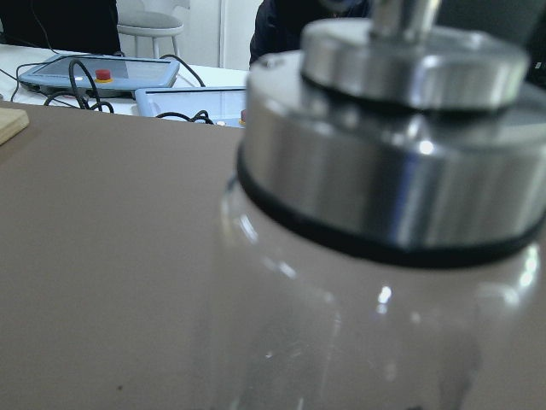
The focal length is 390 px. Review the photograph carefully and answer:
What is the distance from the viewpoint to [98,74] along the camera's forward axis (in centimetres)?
78.8

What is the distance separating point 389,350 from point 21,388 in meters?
0.187

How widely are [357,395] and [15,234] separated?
24.4 cm

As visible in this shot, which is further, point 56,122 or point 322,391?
point 56,122

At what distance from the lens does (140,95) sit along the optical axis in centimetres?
75.2

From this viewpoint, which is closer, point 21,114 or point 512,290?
point 512,290

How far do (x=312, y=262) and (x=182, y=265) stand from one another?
0.089 m

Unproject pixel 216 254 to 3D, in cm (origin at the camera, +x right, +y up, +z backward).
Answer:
(-4.0, -3.5, -27.6)

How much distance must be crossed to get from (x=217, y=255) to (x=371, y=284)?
10.6 cm

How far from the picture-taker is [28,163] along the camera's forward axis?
35.5cm

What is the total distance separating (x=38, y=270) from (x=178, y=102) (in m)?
0.553

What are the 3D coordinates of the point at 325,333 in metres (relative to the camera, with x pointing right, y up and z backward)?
(0.029, -0.074, -0.226)

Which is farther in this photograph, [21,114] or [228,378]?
[21,114]

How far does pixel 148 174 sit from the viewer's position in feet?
1.179

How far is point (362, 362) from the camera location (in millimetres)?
215

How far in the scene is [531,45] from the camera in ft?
1.532

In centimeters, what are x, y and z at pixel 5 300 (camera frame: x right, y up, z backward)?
(-15.3, -5.5, -22.4)

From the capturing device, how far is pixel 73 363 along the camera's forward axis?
0.195 m

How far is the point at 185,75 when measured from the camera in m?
0.951

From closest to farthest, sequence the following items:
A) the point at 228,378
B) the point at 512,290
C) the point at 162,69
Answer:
the point at 228,378
the point at 512,290
the point at 162,69

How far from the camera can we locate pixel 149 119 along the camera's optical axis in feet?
1.549

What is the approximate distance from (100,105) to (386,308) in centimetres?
46.6

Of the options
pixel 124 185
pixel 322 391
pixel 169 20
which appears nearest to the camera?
pixel 322 391
